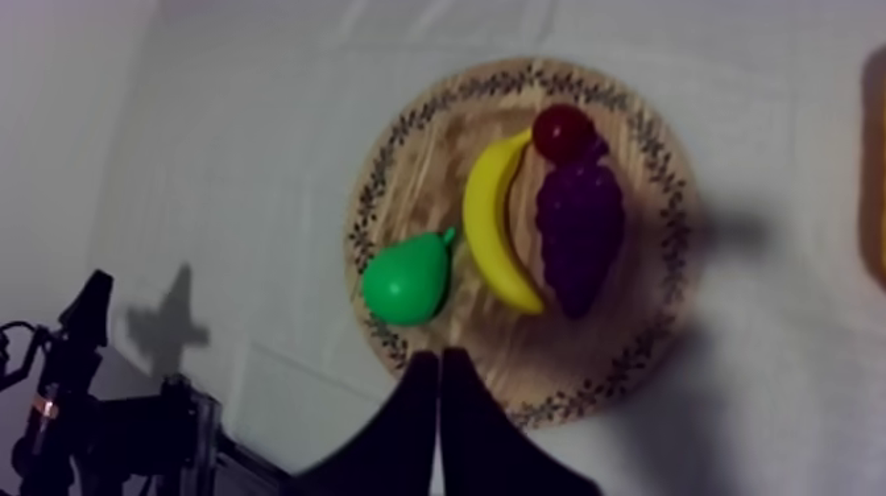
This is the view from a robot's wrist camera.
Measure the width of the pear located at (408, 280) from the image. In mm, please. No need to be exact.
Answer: The breadth of the pear located at (408, 280) is about 69 mm.
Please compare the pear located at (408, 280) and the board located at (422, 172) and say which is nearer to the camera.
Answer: Measured from the camera, the closer of the pear located at (408, 280) and the board located at (422, 172) is the pear.
